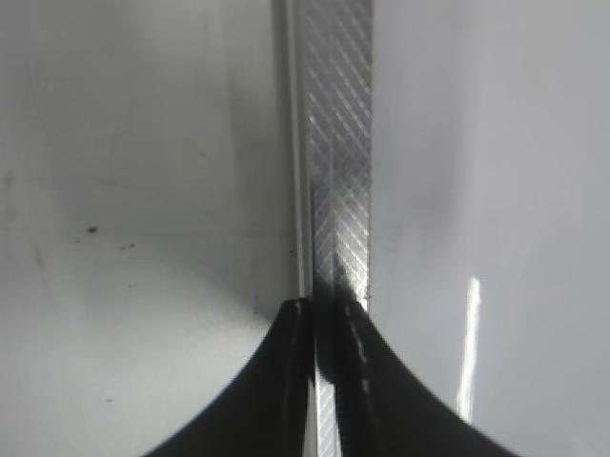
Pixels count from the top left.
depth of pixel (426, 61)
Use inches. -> 5 in
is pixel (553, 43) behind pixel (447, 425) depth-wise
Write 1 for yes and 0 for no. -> 1
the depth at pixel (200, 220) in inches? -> 5 in
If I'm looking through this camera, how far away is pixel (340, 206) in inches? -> 4 in
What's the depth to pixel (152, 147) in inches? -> 5 in
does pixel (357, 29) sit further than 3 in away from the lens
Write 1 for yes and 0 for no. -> 1
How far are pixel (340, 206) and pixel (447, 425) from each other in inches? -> 2 in
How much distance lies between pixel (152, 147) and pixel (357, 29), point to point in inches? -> 2 in
